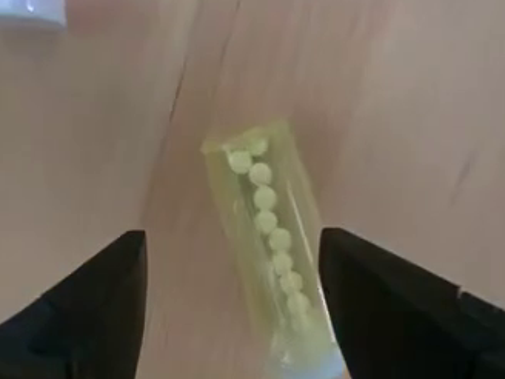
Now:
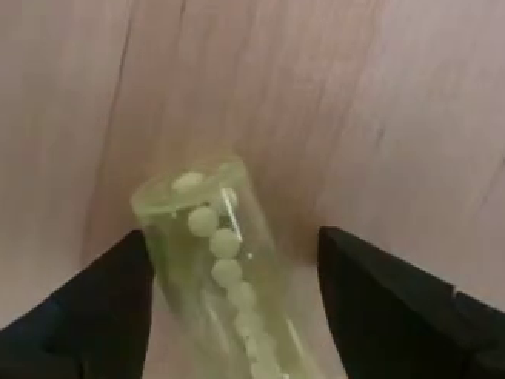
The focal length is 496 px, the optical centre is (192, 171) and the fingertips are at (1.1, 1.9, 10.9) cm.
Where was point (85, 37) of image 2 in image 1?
[151, 73]
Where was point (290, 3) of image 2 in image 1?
[301, 53]
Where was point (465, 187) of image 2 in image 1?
[434, 191]
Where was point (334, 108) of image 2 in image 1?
[334, 129]
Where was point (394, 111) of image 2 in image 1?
[379, 132]
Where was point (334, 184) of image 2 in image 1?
[335, 186]
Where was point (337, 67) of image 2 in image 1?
[336, 99]
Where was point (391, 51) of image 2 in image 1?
[376, 86]
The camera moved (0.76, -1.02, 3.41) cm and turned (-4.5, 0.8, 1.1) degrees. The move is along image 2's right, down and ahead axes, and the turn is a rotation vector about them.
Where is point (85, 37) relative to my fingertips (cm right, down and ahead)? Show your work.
In image 1: (151, 73)
Lens distortion: small
With the camera's turn undone = (151, 73) rotated by (4.5, -0.8, -1.1) degrees = (141, 33)
Shift in x = 141 - 85 = 56 px
Pixels from centre = 141 - 192 = -51 px
Depth = (focal length * move right - pixels from centre * move ahead) / shift = (496 * 0.76 - (-51) * 3.41) / 56 = (376.96 - (-173.91)) / 56 = 550.87 / 56 = 9.8 cm
Right of the camera = (x - centre x) * depth / focal length = (85 - 192) * 9.8 / 496 = -2.1 cm
Down from the camera = (y - centre y) * depth / focal length = (37 - 171) * 9.8 / 496 = -2.6 cm
Offset = (right, down, depth) - fingertips = (-2.1, -2.6, 9.8) - (1.1, 1.9, 10.9) = (-3.2, -4.5, -1.1) cm
Between the fingers? no
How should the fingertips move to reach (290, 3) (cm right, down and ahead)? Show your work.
In image 1: (301, 53)
Lens distortion: small
With the camera's turn undone = (301, 53) rotated by (4.5, -0.8, -1.1) degrees = (293, 9)
Shift in y = 9 - 3 = 6 px, too small to triangulate
Depth by eye ~ 9.4 cm
Right of the camera = (x - centre x) * depth / focal length = (290 - 192) * 9.4 / 496 = 1.9 cm
Down from the camera = (y - centre y) * depth / focal length = (3 - 171) * 9.4 / 496 = -3.2 cm
Offset = (right, down, depth) - fingertips = (1.9, -3.2, 9.4) - (1.1, 1.9, 10.9) = (0.8, -5.1, -1.5) cm
Between the fingers? no
